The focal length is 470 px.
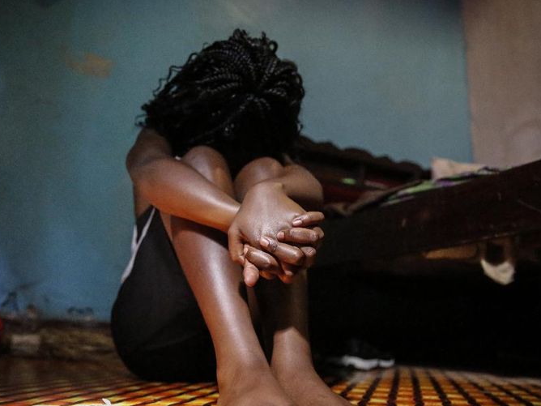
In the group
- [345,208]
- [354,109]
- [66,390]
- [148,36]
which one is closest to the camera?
[66,390]

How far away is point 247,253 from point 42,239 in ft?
3.73

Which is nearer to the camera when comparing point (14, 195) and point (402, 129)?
point (14, 195)

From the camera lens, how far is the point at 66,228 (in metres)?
1.53

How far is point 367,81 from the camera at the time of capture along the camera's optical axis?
2.19 m

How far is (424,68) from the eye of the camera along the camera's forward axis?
234cm

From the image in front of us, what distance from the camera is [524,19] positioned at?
2.02 metres

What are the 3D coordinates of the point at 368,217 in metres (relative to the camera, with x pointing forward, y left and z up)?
(1.33, -0.28, -0.04)

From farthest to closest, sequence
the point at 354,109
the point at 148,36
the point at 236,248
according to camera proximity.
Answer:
the point at 354,109, the point at 148,36, the point at 236,248

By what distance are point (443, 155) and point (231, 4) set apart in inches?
48.9

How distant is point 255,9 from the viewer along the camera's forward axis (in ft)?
6.29

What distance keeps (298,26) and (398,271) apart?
1.13 meters

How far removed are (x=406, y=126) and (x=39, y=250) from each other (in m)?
1.66

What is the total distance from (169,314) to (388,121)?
167 centimetres

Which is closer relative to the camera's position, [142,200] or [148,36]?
[142,200]

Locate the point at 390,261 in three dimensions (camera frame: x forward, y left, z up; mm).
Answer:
(1376, -349, -170)

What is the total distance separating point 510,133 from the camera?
2.20 meters

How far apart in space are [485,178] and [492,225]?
103 millimetres

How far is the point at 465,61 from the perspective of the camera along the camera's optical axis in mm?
2453

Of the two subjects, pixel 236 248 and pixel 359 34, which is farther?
pixel 359 34

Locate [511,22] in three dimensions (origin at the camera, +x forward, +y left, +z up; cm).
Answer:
(213, -108, 81)

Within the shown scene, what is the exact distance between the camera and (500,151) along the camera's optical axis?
225cm

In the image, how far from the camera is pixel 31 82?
1552mm
